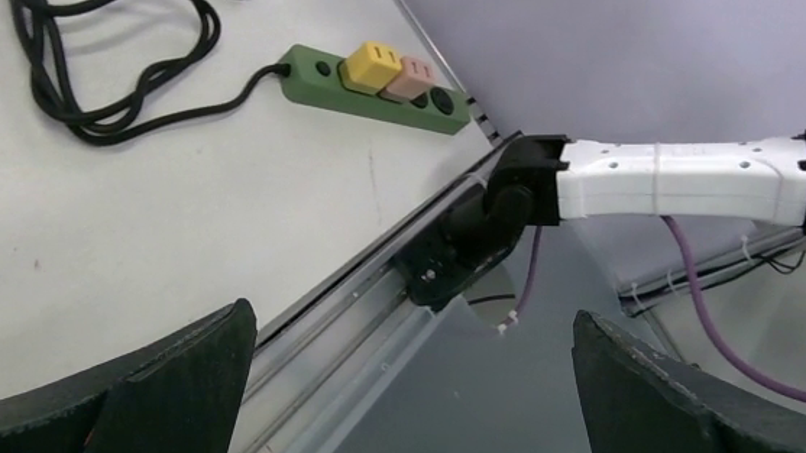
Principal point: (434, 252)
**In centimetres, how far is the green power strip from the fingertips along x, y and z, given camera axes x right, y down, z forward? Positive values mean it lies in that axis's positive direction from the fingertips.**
(-10.7, -17.6, 36.5)

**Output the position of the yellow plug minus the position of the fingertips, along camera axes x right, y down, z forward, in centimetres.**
(-5.0, -19.0, 36.7)

